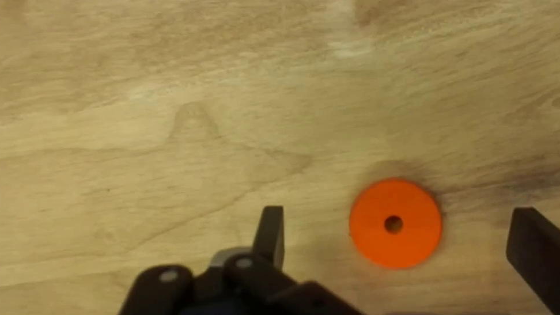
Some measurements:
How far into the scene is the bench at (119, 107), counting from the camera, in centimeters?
The bench at (119, 107) is at a depth of 20.2cm.

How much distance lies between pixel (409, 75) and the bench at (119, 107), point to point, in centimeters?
The distance from pixel (409, 75) to the bench at (119, 107) is 13.0cm.

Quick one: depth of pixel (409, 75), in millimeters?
The z-distance from the camera to pixel (409, 75) is 171mm.

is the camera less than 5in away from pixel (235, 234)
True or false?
false

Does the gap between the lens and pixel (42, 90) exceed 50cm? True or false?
false

